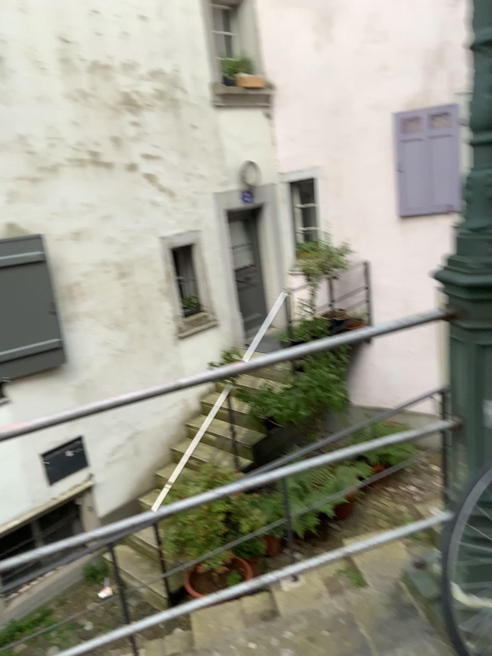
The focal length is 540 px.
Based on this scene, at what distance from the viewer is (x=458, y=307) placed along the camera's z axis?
4.47 ft

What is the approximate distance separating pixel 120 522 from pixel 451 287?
1.05 m

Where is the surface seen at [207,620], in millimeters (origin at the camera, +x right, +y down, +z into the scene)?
(-243, 1812, 3348)

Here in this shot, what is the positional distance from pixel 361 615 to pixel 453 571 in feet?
1.03

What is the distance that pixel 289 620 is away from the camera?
68.3 inches

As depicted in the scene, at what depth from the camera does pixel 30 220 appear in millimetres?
4875

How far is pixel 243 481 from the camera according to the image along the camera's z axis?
5.33 ft

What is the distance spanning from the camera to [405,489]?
4059 mm

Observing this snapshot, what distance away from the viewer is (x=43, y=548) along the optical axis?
4.28ft

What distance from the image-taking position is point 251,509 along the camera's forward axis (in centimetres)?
450

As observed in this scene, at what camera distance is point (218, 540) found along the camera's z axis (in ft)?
13.8

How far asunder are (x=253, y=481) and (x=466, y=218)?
3.04 ft

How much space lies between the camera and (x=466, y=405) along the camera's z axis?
1.45 meters

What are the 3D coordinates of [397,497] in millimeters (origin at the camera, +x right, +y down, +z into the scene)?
(1084, 1234, 3922)

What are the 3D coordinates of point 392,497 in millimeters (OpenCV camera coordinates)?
(1056, 1245, 3957)
